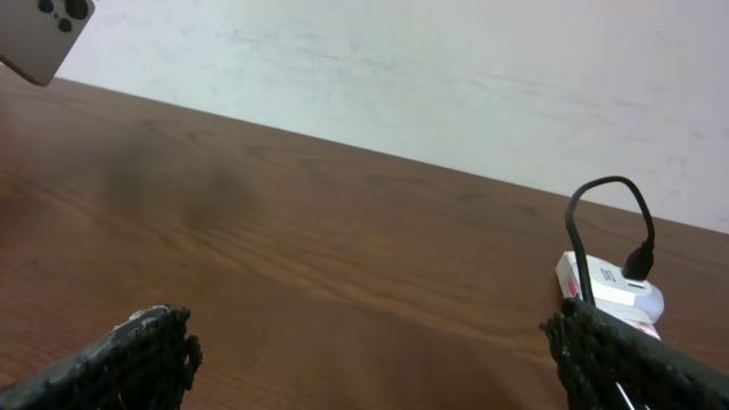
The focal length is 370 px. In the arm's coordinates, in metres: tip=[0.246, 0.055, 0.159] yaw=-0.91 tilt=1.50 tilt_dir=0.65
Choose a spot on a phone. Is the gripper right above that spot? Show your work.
Phone: pixel (41, 33)
Spot straight below the gripper: below the picture
Error right in the picture ≈ -0.224 m
Error up in the picture ≈ 0.209 m
Picture right, in the arm's axes = (cos(yaw), sin(yaw)) = (cos(-0.91), sin(-0.91)) = (0.614, -0.790)
Picture up, in the arm's axes = (-sin(yaw), cos(yaw)) = (0.790, 0.614)
Move = error right × picture right + error up × picture up = -0.224 × (0.614, -0.790) + 0.209 × (0.790, 0.614) = (0.028, 0.305) m
New position = tip + move = (0.246, 0.055) + (0.028, 0.305) = (0.274, 0.360) m
Length of the move = √(0.028² + 0.305²) = 0.306 m
Lined up (within 0.02 m)? 0.306 ≥ 0.02, so no
